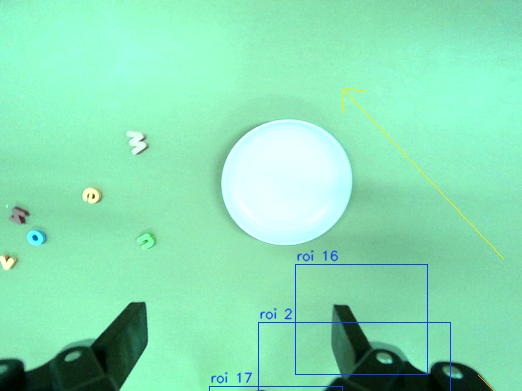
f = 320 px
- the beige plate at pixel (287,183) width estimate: 20.1 cm.
